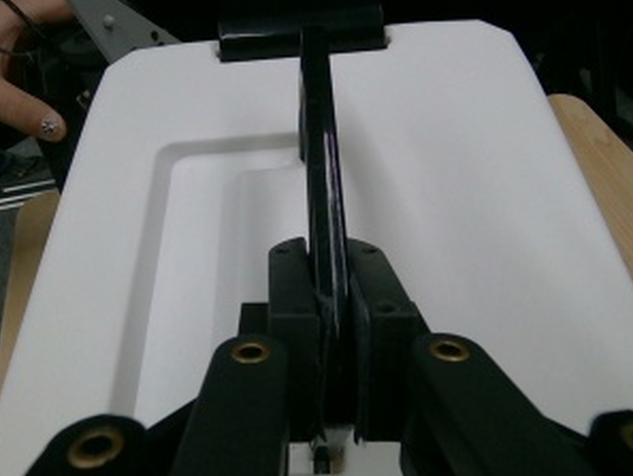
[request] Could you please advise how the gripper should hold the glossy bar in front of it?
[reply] Grip it firmly from both sides.
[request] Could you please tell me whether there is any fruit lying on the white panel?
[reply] No, there isn't any.
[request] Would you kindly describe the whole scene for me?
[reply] A black gripper is closed around a glossy black bar that joins a wider black piece at the far edge of a white panel. The panel has a stepped, recessed outline on its left side, and pale wooden surfaces show on either side of it. Part of a person's hand is visible at the upper left.
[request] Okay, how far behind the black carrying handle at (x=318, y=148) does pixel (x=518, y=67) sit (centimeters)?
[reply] 9.4 cm.
